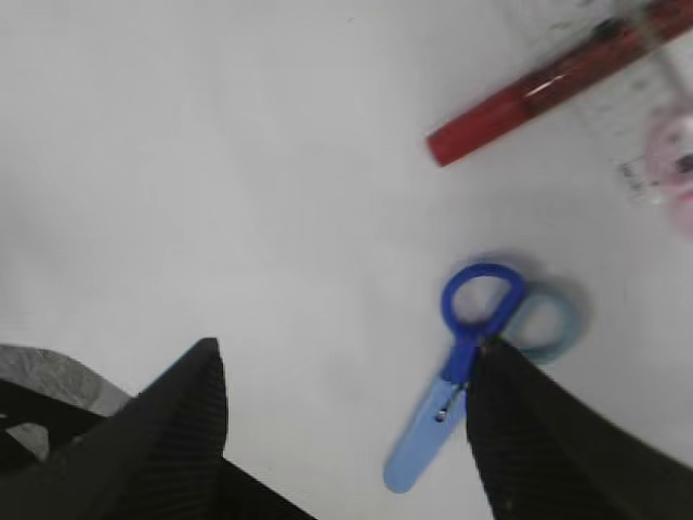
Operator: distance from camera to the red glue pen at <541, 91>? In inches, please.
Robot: 6.7 in
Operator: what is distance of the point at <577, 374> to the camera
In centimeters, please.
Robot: 21.5 cm
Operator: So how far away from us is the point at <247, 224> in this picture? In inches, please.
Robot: 8.9 in
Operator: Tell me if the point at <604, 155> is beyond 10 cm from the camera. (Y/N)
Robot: Y
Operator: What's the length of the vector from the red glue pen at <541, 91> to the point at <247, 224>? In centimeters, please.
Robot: 12.5 cm
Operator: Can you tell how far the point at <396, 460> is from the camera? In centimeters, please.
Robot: 24.6 cm
